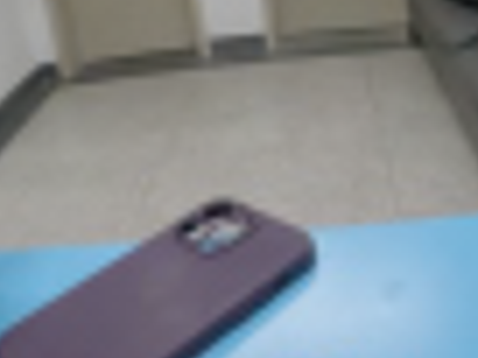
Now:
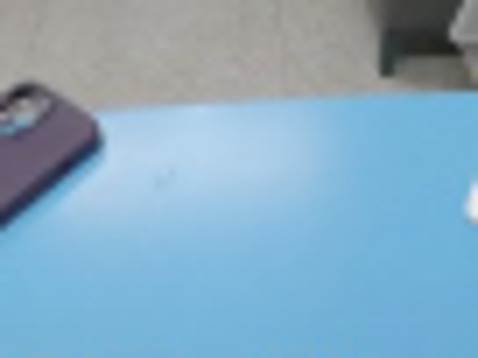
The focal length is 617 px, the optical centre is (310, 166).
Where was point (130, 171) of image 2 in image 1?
[347, 288]
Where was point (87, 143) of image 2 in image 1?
[299, 262]
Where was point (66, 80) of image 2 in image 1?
hidden
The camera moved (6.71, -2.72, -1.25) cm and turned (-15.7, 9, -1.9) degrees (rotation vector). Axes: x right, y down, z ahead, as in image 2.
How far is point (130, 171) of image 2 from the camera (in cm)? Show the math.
In image 1: (347, 288)
Lens distortion: too large to triangulate
Depth ≈ 31.9 cm
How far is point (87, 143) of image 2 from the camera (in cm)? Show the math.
In image 1: (299, 262)
Lens distortion: too large to triangulate
Depth ≈ 31.9 cm
